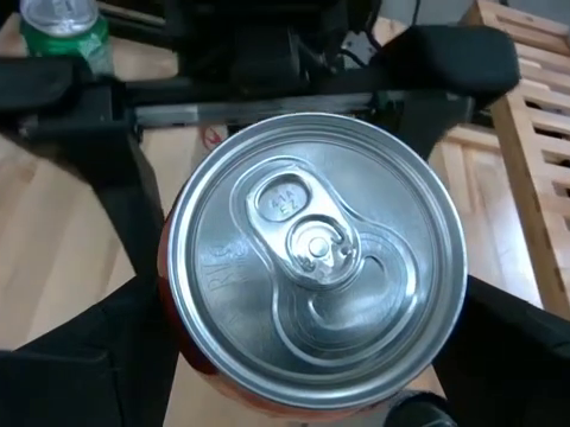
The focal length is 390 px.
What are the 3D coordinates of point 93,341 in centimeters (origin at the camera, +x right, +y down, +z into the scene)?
(-3.1, 2.1, 6.1)

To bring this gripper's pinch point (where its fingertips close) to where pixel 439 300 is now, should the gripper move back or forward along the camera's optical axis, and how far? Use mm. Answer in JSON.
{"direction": "back", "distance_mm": 38}

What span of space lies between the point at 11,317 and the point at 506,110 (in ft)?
1.365

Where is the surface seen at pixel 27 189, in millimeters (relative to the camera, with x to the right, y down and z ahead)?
(-232, -22, 339)

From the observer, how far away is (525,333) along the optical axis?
66 mm

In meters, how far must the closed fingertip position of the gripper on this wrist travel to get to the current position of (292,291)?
0.042

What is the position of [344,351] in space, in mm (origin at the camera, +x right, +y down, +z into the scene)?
(10, 24, 68)

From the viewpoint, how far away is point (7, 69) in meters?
0.110

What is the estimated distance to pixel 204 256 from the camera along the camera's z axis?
0.068 m

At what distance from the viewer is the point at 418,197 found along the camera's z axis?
7.6 cm

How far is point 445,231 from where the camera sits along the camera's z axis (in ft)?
0.245

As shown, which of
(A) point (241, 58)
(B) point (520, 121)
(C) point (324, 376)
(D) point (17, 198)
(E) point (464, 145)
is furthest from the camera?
(E) point (464, 145)

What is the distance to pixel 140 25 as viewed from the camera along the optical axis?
440 millimetres

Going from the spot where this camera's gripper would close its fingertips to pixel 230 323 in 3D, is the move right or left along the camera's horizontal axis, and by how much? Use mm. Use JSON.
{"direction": "left", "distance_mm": 17}

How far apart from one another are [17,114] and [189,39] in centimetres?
5.7

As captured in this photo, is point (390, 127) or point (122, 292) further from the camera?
point (390, 127)

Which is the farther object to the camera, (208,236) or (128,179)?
(128,179)

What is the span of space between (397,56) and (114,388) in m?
0.134

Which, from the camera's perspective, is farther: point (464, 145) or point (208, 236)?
point (464, 145)

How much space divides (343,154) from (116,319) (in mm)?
52

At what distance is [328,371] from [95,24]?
276mm

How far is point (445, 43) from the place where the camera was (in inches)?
5.19

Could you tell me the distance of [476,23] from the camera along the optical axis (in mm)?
366

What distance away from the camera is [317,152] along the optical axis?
7.5 cm

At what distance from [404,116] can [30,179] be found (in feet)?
1.132

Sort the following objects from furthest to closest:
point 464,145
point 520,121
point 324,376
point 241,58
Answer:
point 464,145 → point 520,121 → point 241,58 → point 324,376

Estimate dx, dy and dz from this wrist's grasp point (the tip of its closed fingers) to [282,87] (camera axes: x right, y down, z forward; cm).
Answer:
(-0.9, -6.2, 2.6)
